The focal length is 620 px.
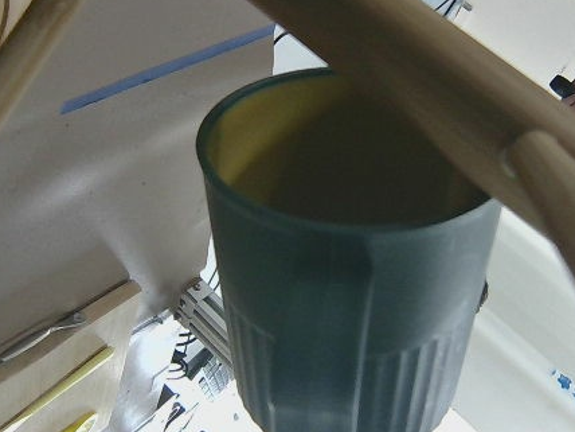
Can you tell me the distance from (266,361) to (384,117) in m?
0.07

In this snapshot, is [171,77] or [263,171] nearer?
[263,171]

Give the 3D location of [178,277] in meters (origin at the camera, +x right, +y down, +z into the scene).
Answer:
(-0.124, 0.070, 0.724)

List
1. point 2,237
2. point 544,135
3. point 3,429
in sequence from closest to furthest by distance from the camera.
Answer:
1. point 544,135
2. point 2,237
3. point 3,429

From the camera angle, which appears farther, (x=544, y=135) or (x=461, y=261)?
(x=461, y=261)

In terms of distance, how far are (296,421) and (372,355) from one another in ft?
0.11

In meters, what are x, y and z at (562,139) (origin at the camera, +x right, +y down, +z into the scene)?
(0.053, -0.015, 0.116)

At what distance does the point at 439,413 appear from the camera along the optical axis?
178 millimetres

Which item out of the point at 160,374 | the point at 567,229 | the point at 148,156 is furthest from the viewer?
the point at 160,374

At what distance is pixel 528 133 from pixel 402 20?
3.6 centimetres

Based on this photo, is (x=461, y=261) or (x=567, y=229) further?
(x=461, y=261)

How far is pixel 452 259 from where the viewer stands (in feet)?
0.46

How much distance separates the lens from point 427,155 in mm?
157

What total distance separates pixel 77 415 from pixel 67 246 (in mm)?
322

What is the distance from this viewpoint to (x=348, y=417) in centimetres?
12.3

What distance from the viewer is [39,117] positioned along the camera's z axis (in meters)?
0.37

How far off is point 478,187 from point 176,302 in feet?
2.20

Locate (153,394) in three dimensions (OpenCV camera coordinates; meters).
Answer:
(-0.206, 0.277, 1.000)

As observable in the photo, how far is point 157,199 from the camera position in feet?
1.83

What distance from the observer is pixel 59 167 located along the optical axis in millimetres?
421

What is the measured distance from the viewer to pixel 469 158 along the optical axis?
0.424 ft

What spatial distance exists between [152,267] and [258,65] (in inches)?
9.70

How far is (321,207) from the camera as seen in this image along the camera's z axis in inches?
7.17
